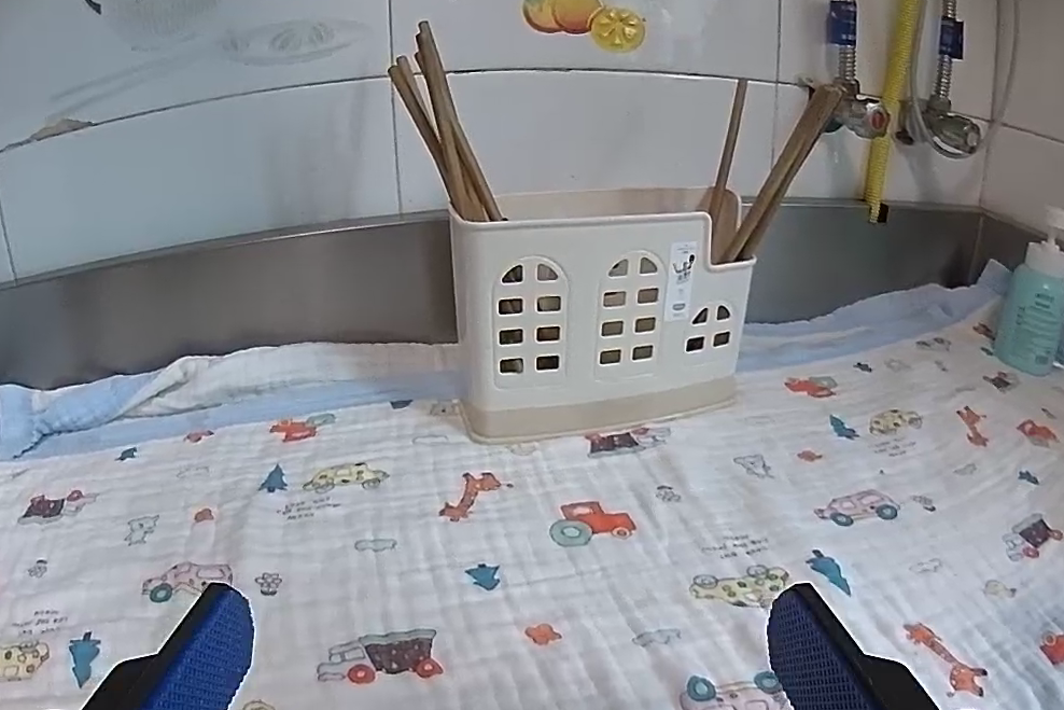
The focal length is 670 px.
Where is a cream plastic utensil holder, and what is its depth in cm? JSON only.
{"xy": [600, 318], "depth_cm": 39.1}
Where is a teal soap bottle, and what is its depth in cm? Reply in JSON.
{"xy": [1037, 303], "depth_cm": 46.9}
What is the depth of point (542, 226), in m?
0.353
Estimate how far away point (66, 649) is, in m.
0.258
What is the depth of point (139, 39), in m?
0.373
